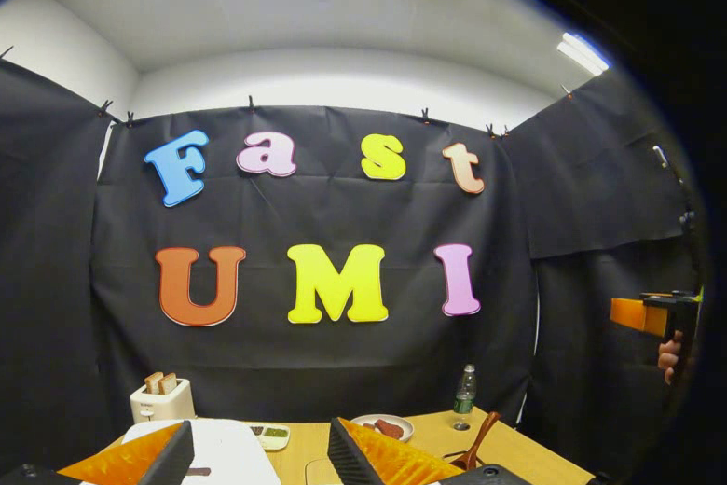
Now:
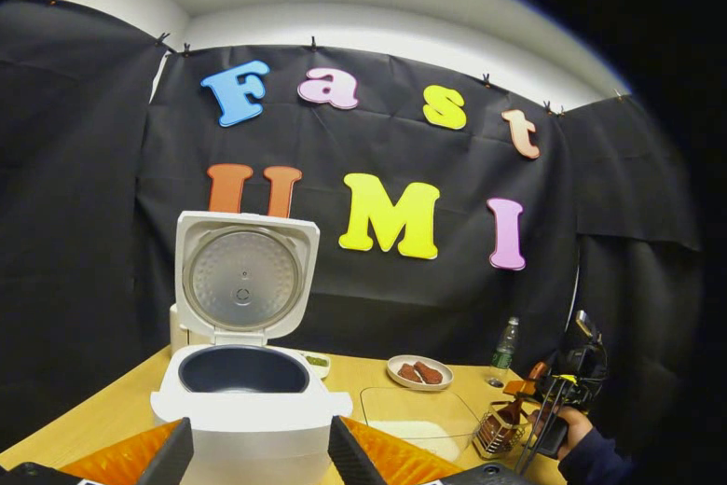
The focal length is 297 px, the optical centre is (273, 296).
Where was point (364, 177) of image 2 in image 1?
[307, 248]
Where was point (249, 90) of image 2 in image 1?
[190, 164]
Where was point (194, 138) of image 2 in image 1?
[141, 221]
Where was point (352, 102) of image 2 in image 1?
[290, 167]
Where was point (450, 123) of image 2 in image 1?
[390, 174]
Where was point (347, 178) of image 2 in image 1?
[290, 252]
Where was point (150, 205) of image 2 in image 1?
[105, 294]
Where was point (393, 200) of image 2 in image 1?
[338, 268]
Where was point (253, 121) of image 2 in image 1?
[196, 199]
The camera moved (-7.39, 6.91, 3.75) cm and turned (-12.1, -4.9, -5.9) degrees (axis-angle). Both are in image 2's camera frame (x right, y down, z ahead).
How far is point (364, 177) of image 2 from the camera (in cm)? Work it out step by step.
Match in image 1: (307, 248)
Lens distortion: too large to triangulate
Depth by eye ≈ 83.1 cm
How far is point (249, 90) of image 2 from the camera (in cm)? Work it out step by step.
Match in image 1: (190, 164)
Lens distortion: too large to triangulate
Depth by eye ≈ 79.4 cm
